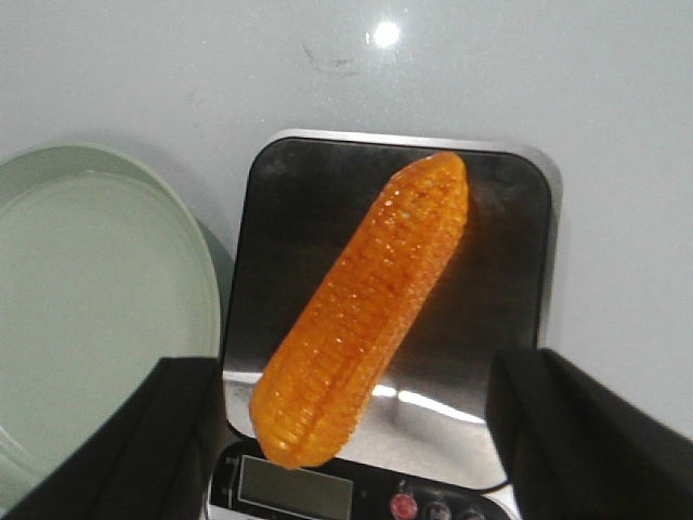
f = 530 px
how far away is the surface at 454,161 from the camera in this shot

Depth: 202 mm.

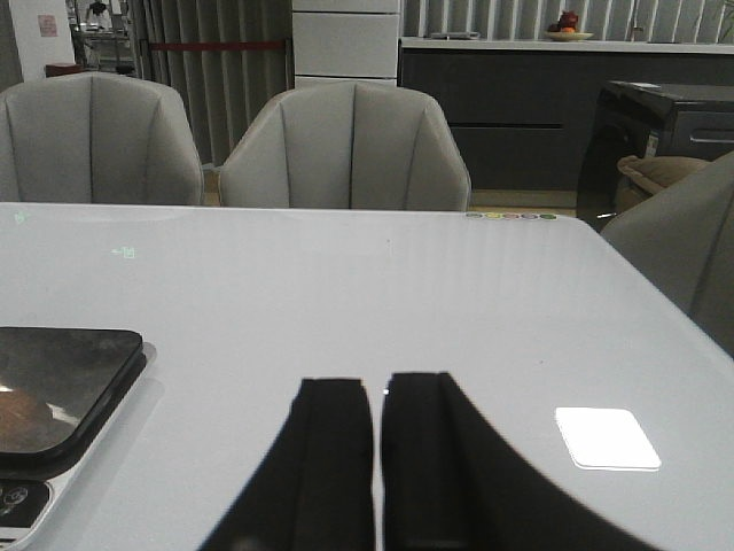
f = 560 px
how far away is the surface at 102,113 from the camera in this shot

Depth: 1149 mm.

